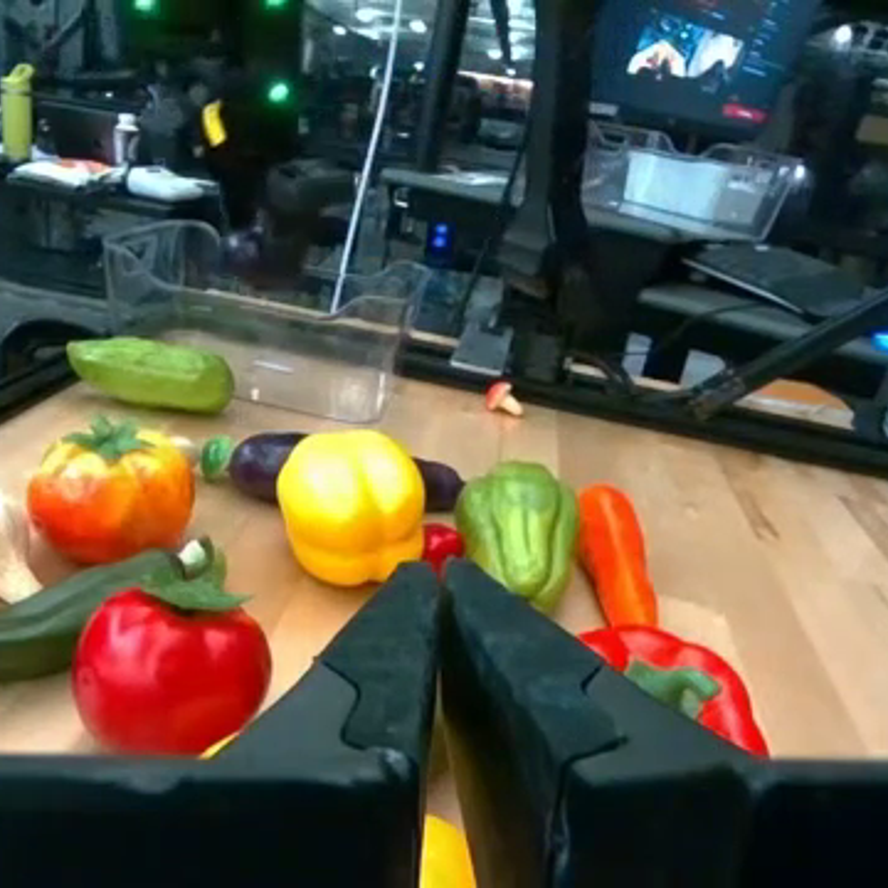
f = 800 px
Question: In a depth visualization where nearer surfaces are drawn brighter, which would appear brighter, the red pepper at [679, 669] or the dark eggplant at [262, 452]?
Answer: The red pepper

Question: First claim: the dark eggplant is closer to the camera than the red pepper at [679, 669]. Second claim: the red pepper at [679, 669] is closer to the camera than the dark eggplant. Which should be accepted, the first claim or the second claim?
Answer: The second claim

Question: Placing a thin print of this photo face down on a lightbox and looking down through the paper, which side would the dark eggplant appear on: right or left?
Answer: Right

Question: Would moving the red pepper at [679, 669] a bit to the right, as the camera sees it, bring it sideways closer to the dark eggplant?
Answer: No

